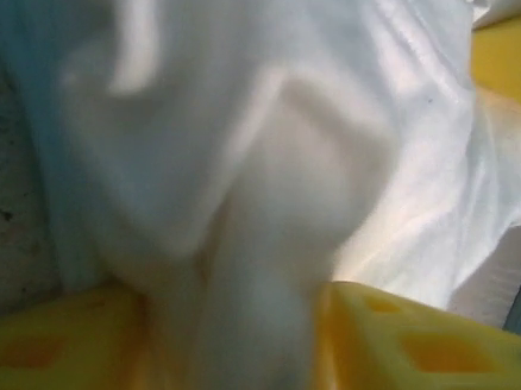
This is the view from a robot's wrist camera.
gripper-frame vertical shift to the t-shirt at pixel (228, 207): 3 cm up
the t-shirt at pixel (228, 207) range from camera: 8 cm
